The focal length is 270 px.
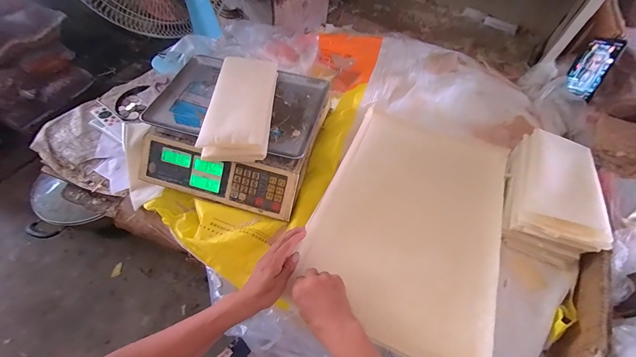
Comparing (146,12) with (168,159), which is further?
(146,12)

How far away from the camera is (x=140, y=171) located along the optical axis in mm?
568

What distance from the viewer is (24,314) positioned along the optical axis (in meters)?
0.862

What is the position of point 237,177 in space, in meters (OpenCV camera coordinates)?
(-0.157, -0.002, 0.528)

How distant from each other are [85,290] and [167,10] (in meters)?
0.930

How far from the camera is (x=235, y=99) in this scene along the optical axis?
1.571 feet

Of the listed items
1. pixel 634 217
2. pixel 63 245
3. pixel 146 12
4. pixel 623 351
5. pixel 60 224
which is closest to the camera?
pixel 623 351

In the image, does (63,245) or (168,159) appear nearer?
(168,159)

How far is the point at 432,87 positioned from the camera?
0.739 meters

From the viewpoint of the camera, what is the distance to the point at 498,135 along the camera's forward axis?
669mm

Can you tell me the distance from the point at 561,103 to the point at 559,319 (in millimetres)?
577

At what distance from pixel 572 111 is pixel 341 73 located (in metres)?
0.618

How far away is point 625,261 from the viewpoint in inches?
17.31

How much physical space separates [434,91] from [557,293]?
0.519 m

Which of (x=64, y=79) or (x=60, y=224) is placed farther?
(x=64, y=79)

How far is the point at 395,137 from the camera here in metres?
0.658

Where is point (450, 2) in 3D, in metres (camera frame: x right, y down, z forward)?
(0.544, -0.723, 1.110)

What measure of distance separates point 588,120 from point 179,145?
974mm

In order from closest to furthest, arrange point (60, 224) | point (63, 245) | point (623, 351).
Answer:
point (623, 351) → point (60, 224) → point (63, 245)

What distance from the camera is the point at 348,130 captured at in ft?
2.132

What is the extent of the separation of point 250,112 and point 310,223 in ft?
0.746

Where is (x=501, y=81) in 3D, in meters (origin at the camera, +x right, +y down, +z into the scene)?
(0.524, -0.278, 0.774)

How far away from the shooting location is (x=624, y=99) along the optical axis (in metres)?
0.666
